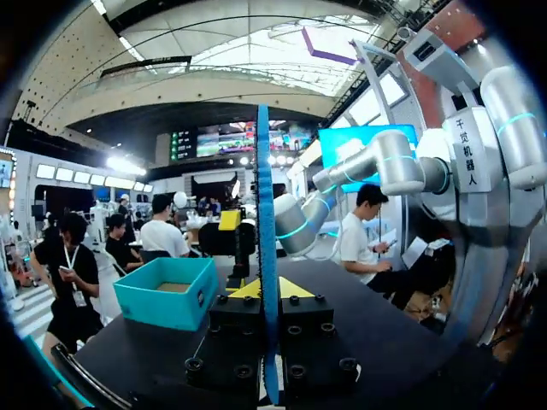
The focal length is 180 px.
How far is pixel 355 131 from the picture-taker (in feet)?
4.90

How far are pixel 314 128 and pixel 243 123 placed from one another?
104.55 inches

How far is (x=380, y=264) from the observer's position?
1126 mm

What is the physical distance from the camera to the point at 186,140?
5896mm

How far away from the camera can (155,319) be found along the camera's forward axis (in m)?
0.40

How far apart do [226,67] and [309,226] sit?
5.63 metres

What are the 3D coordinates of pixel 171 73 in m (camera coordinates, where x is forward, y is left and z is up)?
(3.773, 3.112, 4.204)

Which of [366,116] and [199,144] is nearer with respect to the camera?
[366,116]

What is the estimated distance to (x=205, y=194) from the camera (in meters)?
6.33

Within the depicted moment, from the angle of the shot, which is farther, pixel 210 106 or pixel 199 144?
pixel 199 144

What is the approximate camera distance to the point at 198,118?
5.38 m

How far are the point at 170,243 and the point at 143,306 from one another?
1.04 metres

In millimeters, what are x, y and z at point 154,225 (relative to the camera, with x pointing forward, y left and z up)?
(1323, 1013, -144)

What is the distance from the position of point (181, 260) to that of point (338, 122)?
4882mm

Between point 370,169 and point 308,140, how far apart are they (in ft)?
20.32

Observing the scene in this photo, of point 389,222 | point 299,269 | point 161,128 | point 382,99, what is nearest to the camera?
point 299,269

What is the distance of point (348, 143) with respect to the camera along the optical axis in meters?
1.53

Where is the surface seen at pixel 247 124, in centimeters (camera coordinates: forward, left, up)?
(610.3, 89.1, 312.5)

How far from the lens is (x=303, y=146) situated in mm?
6184

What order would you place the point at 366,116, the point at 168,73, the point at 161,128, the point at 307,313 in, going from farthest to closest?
the point at 161,128, the point at 168,73, the point at 366,116, the point at 307,313

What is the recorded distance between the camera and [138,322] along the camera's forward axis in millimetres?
388

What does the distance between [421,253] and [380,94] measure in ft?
5.92

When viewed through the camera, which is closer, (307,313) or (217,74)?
(307,313)
